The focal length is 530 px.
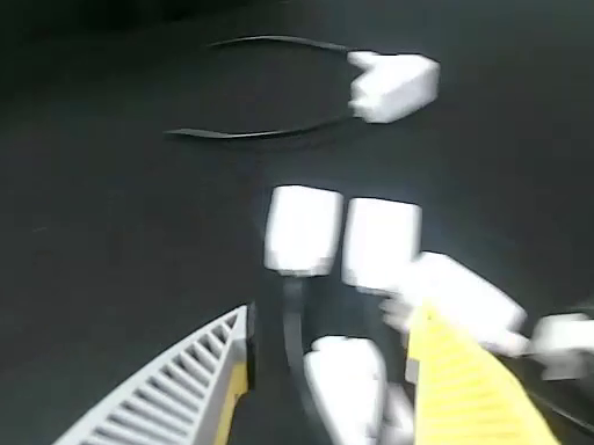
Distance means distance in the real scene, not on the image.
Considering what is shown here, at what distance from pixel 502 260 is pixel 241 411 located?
5.97 inches

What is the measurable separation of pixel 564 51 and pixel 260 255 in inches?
10.55

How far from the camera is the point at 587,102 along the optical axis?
347 millimetres

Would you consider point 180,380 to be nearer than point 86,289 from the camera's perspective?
Yes

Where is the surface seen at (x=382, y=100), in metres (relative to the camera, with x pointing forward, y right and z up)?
(0.335, 0.054, 0.077)

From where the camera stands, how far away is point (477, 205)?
0.974ft

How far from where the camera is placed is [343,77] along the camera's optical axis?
0.363 meters

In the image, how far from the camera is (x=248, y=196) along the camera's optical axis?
0.985 feet

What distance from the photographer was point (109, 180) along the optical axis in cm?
30.6

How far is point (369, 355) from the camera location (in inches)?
8.78

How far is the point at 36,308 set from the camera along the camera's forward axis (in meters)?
0.258

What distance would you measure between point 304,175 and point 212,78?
10.8 cm

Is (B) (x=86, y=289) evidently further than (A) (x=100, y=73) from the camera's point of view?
No

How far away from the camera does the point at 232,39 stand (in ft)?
1.277

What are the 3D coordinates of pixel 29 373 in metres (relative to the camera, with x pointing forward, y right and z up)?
(0.239, -0.123, -0.069)

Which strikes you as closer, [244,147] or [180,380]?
[180,380]

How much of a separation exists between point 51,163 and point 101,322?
0.381 ft

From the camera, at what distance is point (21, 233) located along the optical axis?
284mm

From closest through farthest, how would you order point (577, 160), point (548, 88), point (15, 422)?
1. point (15, 422)
2. point (577, 160)
3. point (548, 88)

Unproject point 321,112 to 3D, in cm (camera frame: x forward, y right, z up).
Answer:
(34.1, 1.6, 7.1)

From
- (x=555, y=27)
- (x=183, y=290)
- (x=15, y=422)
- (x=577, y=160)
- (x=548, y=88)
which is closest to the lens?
(x=15, y=422)

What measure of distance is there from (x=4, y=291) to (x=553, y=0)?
0.431 meters

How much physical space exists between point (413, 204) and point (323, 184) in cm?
5.2
